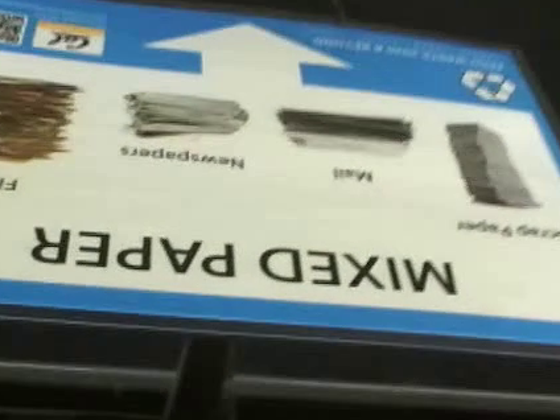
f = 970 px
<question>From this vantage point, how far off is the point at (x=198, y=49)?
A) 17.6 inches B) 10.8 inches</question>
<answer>A)</answer>
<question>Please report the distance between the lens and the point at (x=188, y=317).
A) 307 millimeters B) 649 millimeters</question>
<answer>A)</answer>
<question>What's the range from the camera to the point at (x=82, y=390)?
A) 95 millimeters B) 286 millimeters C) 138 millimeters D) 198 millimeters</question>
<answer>B)</answer>
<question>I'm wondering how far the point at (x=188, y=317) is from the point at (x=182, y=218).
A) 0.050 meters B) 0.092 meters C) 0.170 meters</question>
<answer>A)</answer>
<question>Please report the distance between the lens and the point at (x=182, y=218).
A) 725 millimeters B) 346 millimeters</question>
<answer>B)</answer>
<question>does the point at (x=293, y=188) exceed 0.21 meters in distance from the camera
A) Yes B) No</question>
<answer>A)</answer>
